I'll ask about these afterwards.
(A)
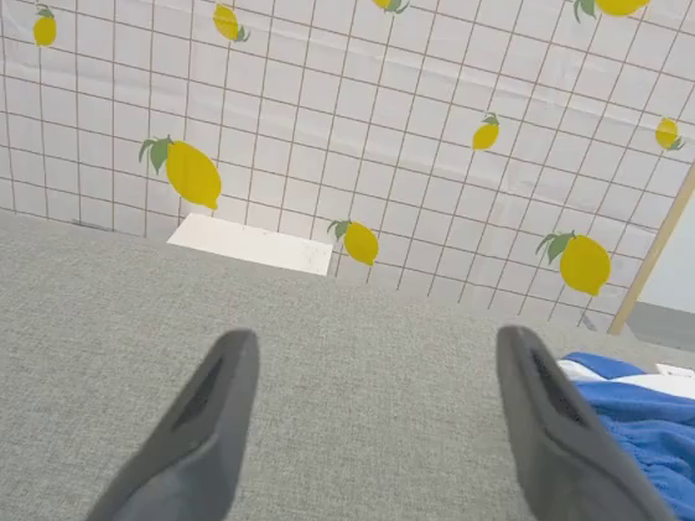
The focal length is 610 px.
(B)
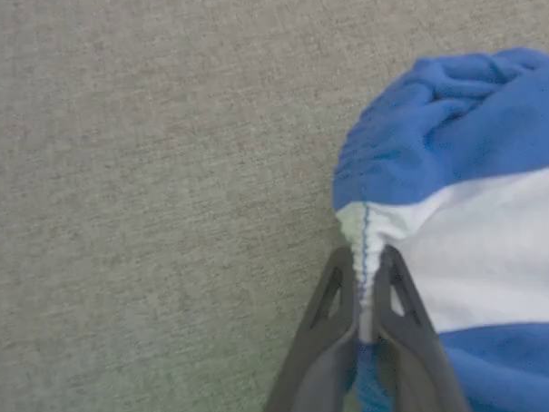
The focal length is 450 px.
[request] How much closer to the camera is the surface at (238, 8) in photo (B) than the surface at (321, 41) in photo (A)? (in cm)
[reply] 63.1 cm
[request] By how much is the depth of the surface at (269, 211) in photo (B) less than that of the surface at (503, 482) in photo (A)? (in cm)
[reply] 12.3 cm
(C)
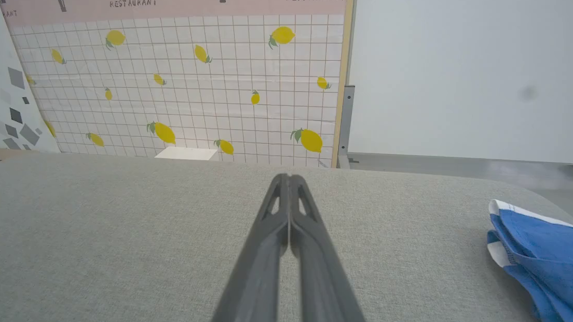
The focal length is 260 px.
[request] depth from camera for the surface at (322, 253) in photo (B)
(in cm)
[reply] 11.9 cm
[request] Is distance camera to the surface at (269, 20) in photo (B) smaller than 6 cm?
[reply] no
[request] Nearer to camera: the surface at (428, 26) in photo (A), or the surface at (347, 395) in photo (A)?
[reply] the surface at (347, 395) in photo (A)
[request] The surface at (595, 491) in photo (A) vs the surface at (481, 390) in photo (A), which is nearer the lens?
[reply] the surface at (595, 491) in photo (A)
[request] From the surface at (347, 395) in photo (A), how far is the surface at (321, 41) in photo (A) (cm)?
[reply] 60.9 cm
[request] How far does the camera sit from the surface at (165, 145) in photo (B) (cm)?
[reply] 13.6 cm
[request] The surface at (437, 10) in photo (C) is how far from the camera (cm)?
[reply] 83.9 cm
